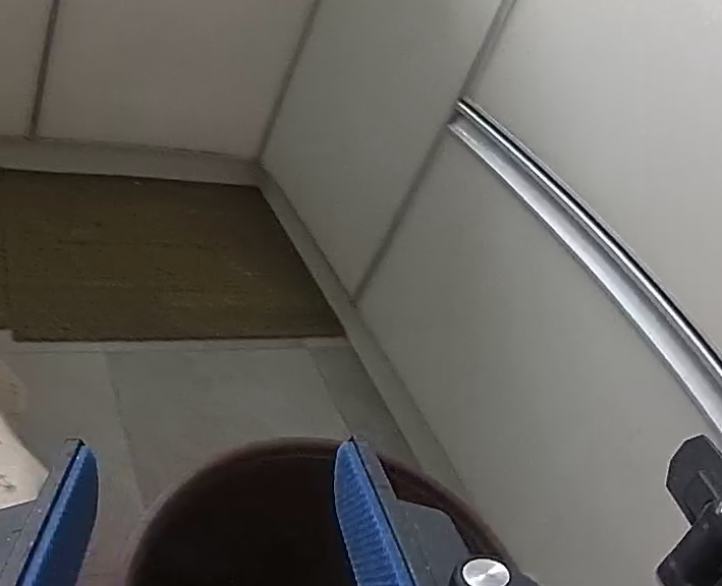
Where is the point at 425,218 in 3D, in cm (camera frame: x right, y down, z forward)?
(7.8, -8.8, 74.7)

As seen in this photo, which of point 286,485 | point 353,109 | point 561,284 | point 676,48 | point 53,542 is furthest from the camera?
point 353,109

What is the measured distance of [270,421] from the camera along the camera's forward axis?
2.483 feet

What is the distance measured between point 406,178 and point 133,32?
0.455 m

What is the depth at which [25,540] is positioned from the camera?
3.05 inches

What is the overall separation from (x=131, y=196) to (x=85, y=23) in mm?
309

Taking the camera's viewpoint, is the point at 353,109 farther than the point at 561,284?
Yes

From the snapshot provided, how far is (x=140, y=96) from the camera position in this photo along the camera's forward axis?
2.960 ft

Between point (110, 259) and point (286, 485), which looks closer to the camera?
point (286, 485)

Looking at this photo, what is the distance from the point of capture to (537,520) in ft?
1.929

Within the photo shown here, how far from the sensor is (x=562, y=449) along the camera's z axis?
573mm

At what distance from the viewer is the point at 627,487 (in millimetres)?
508

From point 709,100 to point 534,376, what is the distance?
31.1cm

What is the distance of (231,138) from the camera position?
41.00 inches

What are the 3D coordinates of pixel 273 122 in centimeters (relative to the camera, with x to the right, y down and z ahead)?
(-14.4, -29.5, 105.2)

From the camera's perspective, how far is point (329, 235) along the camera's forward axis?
912mm

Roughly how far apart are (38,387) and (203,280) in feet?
1.070

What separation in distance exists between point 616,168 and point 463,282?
0.733ft

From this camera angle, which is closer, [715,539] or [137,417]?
[715,539]

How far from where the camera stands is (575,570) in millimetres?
541

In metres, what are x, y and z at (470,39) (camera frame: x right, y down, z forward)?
(0.137, -0.287, 0.674)

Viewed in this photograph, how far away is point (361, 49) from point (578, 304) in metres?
0.491

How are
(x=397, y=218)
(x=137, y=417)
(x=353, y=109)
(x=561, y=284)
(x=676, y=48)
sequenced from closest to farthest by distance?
(x=676, y=48) < (x=561, y=284) < (x=137, y=417) < (x=397, y=218) < (x=353, y=109)
